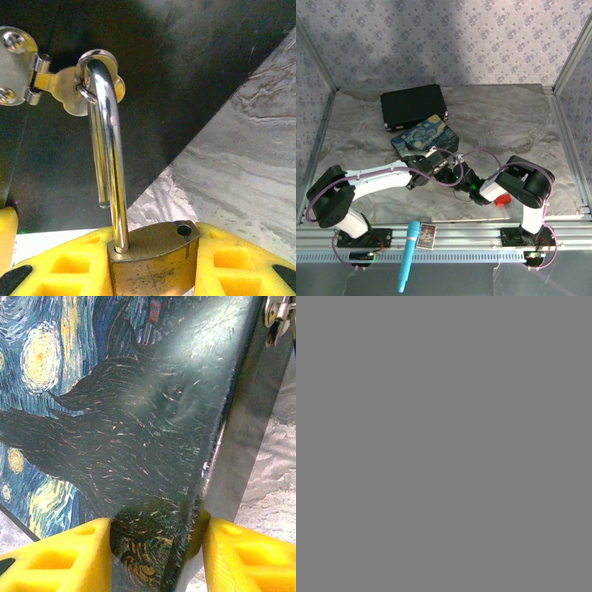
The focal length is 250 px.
Advance the TCP 40 mm along its approach direction: would it remain short of the painted box at pixel [107, 415]? Return a boolean. Answer: False
aim check on the painted box at pixel [107, 415], tolerance 30 mm
Return a boolean. Answer: False
